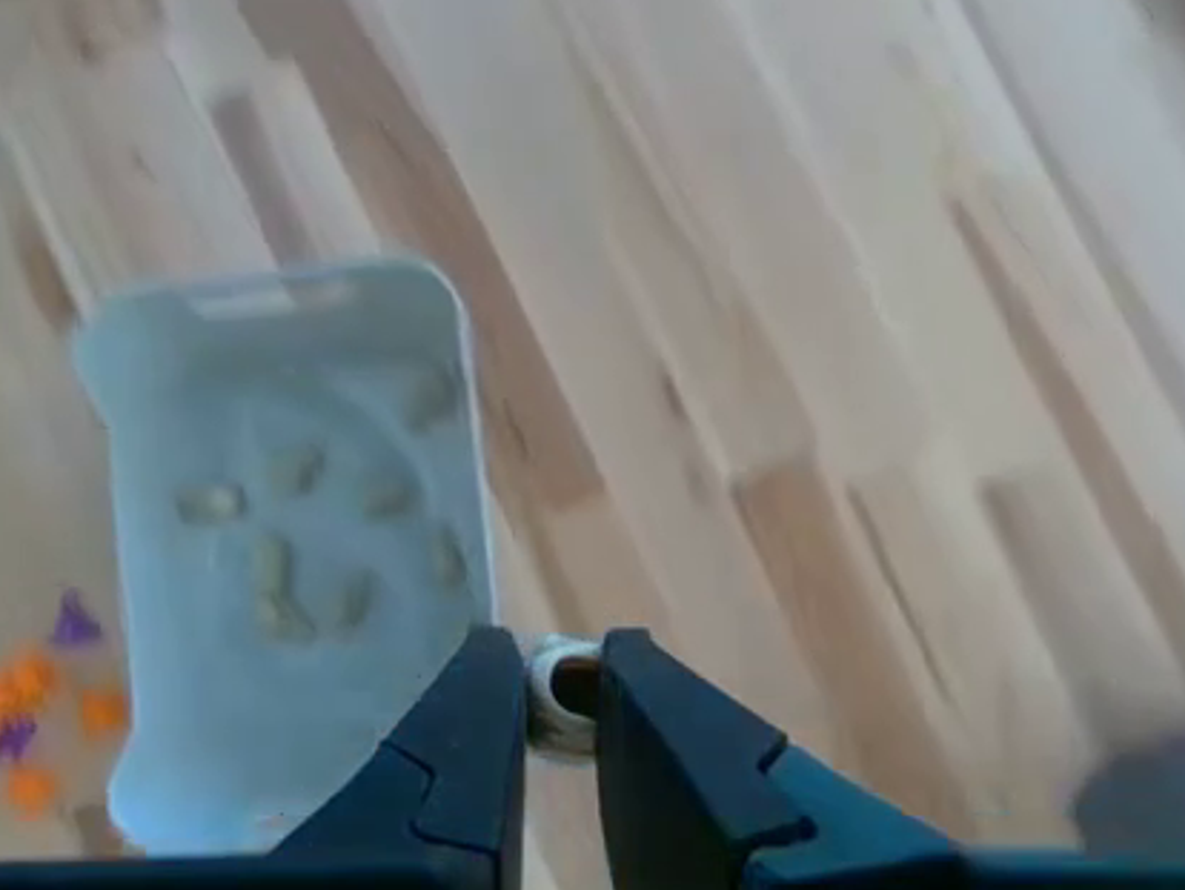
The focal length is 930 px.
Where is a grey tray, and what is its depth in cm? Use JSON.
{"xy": [293, 536], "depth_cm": 39.2}
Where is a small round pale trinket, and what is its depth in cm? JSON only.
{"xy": [559, 682], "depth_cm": 10.1}
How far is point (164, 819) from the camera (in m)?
0.325
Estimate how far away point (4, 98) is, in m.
0.412
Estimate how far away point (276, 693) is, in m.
0.389
